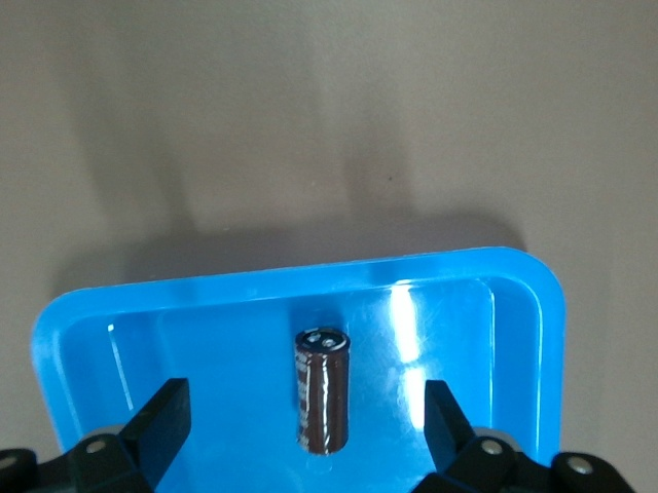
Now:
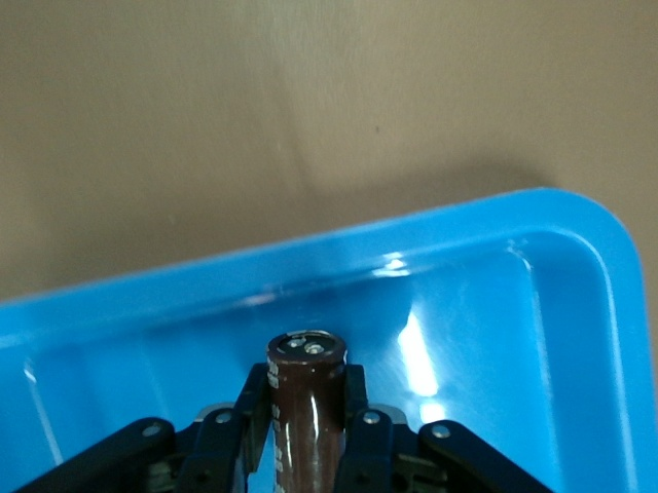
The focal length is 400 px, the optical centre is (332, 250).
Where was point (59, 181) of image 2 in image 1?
[141, 192]
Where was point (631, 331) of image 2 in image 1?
[551, 350]
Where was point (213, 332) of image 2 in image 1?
[250, 315]
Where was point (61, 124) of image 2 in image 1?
[146, 149]
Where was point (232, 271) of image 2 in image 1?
[276, 283]
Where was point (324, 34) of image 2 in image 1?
[358, 101]
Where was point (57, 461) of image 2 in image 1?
[127, 395]
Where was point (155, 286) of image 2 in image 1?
[220, 287]
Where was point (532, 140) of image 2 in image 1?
[507, 198]
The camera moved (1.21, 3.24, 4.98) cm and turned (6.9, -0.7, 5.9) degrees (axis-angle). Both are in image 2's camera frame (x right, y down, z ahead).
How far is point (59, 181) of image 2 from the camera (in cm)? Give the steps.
Match in image 1: (141, 192)
Lens distortion: small
Corrected for the turn = (141, 192) rotated by (-6.9, 0.7, -5.9) degrees = (146, 260)
Parallax in x = 146 − 59 = 87 px
Pixels from centre = 146 − 332 = -186 px
Depth = (focal length × move right − pixels from centre × move ahead) ÷ parallax = (400 × 1.21 − (-186) × 4.98) ÷ 87 = (484 − (-926.28)) ÷ 87 = 1410.28 ÷ 87 = 16.2 cm
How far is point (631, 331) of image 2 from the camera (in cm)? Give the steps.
Match in image 1: (551, 350)
Lens distortion: small
Corrected for the turn = (551, 350) rotated by (-6.9, 0.7, -5.9) degrees = (577, 379)
Parallax in x = 577 − 631 = -54 px
Pixels from centre = 577 − 332 = 245 px
Depth = (focal length × move right − pixels from centre × move ahead) ÷ parallax = (400 × 1.21 − 245 × 4.98) ÷ (-54) = (484 − 1220.1) ÷ (-54) = -736.1 ÷ (-54) = 13.6 cm
